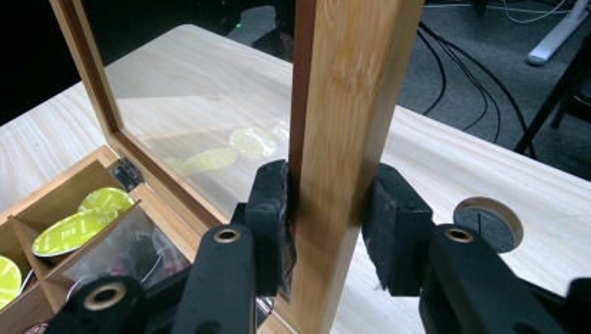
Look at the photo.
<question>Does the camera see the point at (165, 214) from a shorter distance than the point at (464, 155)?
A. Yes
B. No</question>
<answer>A</answer>
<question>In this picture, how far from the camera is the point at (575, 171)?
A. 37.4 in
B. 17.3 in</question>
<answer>A</answer>
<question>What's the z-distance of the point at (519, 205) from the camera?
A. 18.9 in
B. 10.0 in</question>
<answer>B</answer>
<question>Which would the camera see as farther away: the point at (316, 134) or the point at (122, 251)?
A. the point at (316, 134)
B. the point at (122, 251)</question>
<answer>B</answer>
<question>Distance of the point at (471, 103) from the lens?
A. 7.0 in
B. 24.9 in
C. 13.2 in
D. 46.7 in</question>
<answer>D</answer>
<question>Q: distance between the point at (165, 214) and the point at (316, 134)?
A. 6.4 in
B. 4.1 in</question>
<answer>A</answer>
